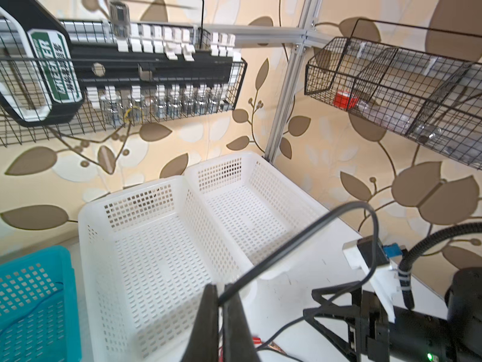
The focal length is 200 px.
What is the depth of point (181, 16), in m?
0.403
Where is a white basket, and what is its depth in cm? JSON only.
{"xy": [156, 248], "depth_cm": 50.1}
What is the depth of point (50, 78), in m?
0.229
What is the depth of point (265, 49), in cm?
57.3
